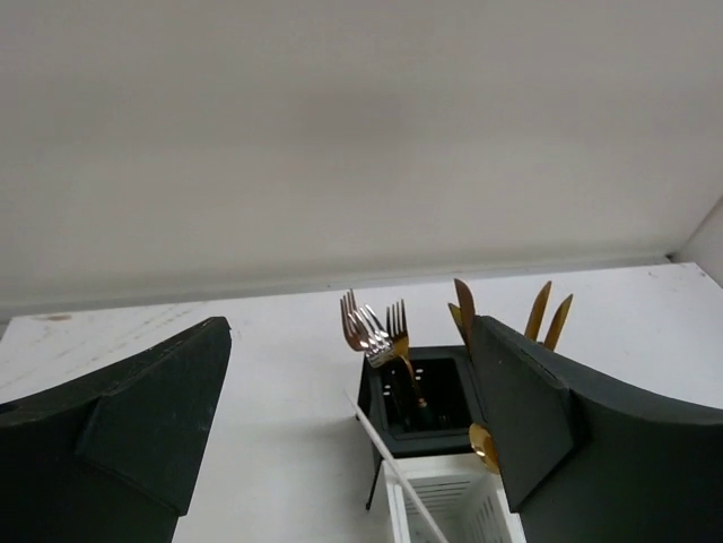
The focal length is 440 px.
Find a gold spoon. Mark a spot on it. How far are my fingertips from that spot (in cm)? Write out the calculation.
Where the fingertips would meet: pixel (347, 326), depth ≈ 14.9 cm
Gold spoon: pixel (480, 440), depth ≈ 33.8 cm
Ahead = object depth - fingertip depth = 33.8 - 14.9 = 18.9 cm
Right of the fingertips ≈ 9.5 cm
Down from the fingertips ≈ 10.9 cm
Total distance = sqrt(ahead^2 + right^2 + down^2) = sqrt(18.9^2 + 9.5^2 + 10.9^2) = 23.8 cm
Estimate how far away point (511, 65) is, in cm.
50.8
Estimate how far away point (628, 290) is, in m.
0.723
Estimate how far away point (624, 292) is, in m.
0.717
